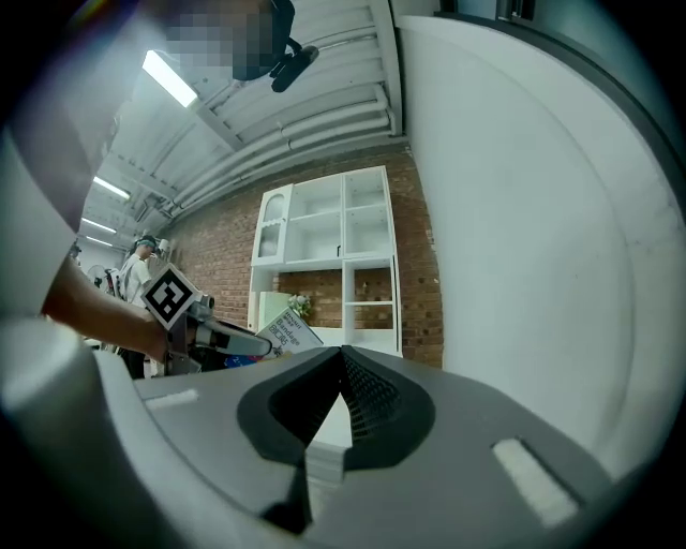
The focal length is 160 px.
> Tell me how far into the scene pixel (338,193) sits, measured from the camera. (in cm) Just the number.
125
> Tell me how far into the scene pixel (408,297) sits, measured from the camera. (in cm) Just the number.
107
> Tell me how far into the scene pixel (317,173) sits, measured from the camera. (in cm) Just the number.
152
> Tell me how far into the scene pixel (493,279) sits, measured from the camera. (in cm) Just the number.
44
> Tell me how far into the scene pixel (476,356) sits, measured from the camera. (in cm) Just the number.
53
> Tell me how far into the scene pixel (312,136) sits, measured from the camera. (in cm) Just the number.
126
